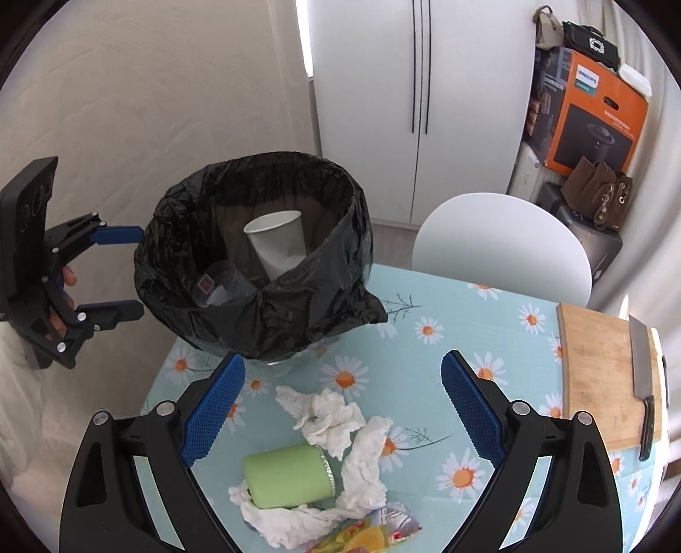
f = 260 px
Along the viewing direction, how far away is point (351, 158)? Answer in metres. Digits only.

1.268

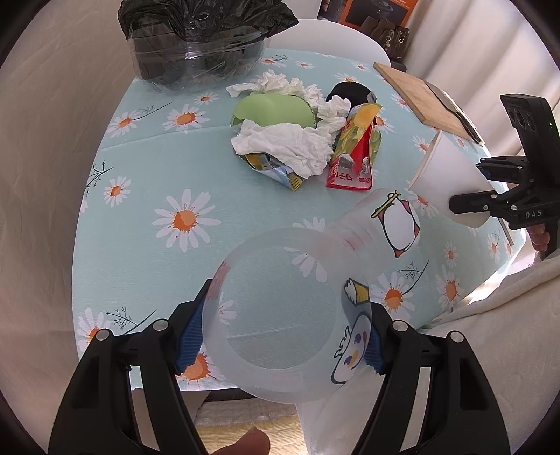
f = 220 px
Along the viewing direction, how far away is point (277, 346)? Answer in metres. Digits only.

0.159

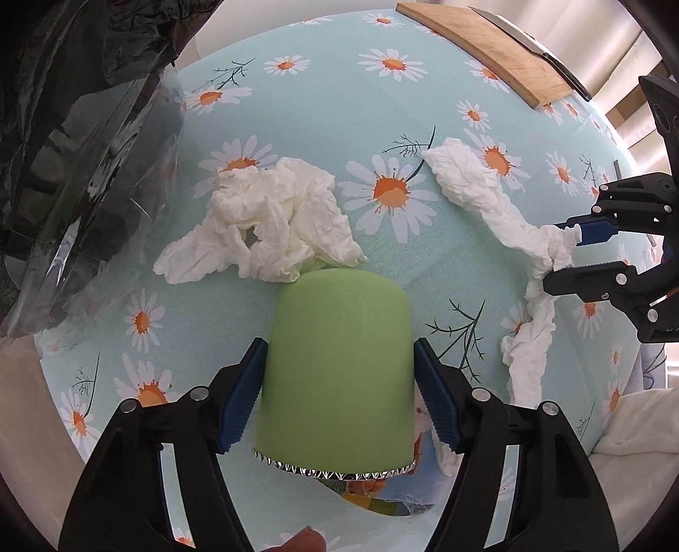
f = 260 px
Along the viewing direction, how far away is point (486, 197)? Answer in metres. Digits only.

0.130

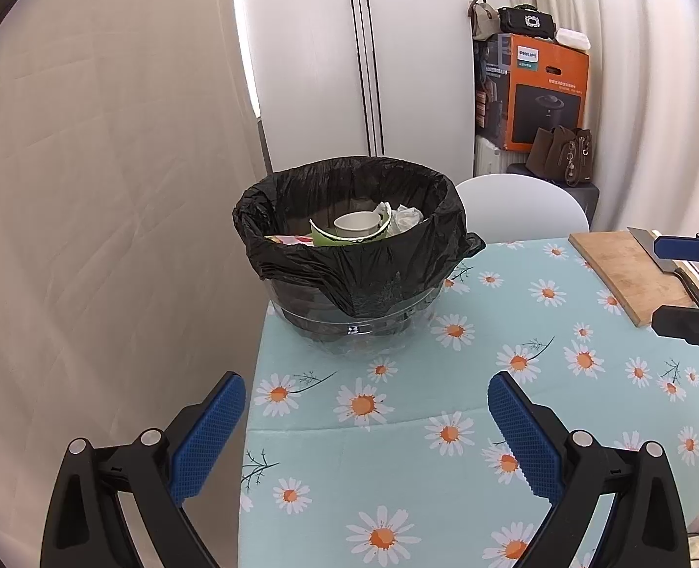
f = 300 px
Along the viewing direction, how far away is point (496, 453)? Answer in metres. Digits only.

0.254

